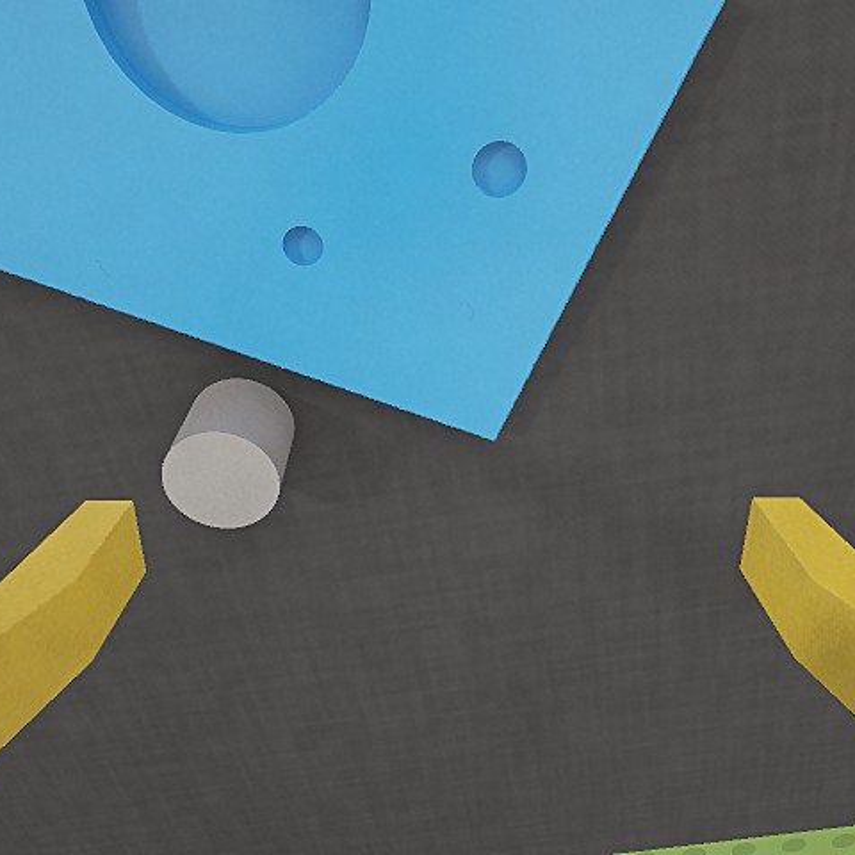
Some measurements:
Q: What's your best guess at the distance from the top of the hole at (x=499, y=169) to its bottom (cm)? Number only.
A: 0.3
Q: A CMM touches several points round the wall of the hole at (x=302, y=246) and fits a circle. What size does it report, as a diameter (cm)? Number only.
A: 0.8
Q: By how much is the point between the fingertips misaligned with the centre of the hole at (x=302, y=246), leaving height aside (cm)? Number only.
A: 3.5
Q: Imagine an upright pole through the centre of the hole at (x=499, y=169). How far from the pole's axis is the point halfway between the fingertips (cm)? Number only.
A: 4.0
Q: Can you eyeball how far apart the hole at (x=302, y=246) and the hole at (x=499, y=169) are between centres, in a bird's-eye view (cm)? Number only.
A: 3.9
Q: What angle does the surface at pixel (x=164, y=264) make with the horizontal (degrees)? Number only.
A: 0
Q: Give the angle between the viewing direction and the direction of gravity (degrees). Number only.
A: 30
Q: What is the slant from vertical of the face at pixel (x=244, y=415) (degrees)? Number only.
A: 0
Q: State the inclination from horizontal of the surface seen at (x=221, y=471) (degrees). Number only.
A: 0
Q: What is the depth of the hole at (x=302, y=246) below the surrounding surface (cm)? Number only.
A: 0.3
